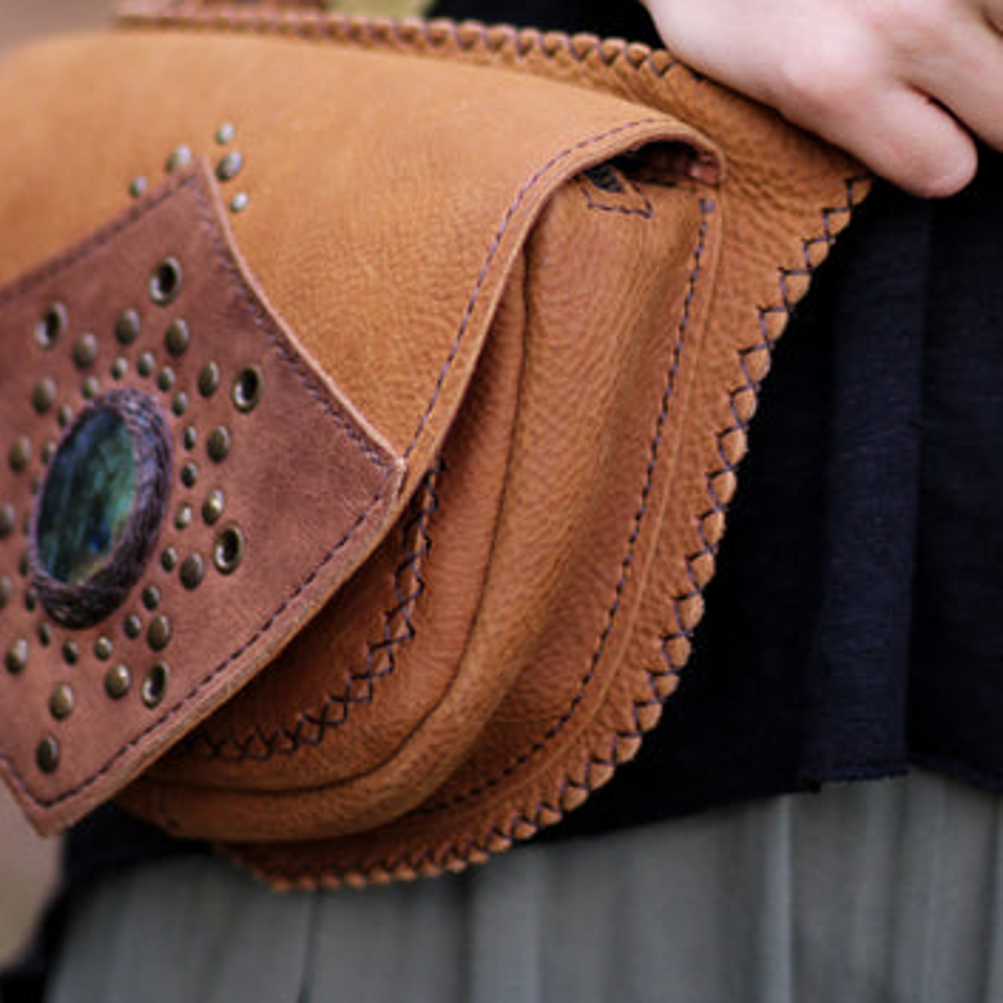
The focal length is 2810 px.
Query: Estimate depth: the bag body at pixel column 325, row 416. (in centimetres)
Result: 63.0 centimetres.
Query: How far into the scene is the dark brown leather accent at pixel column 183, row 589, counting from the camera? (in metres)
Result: 0.651 metres.
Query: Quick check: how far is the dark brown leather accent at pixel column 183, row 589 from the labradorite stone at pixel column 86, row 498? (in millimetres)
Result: 43 millimetres.
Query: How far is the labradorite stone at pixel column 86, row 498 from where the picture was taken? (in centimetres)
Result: 68.0 centimetres.
